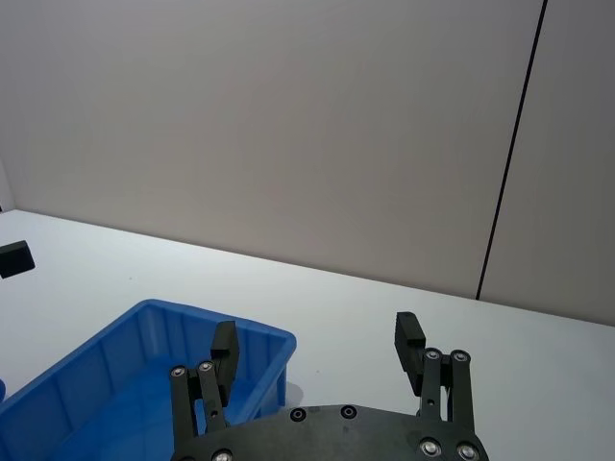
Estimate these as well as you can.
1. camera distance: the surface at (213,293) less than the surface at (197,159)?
yes
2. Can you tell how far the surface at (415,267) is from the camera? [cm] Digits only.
57.5
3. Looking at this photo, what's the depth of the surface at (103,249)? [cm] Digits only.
67.6
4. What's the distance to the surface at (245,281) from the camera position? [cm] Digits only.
58.3
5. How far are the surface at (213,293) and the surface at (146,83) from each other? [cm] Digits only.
37.0
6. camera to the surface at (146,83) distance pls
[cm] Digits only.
62.6
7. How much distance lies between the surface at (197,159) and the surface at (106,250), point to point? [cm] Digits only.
23.4
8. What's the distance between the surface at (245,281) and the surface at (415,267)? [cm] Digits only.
26.1
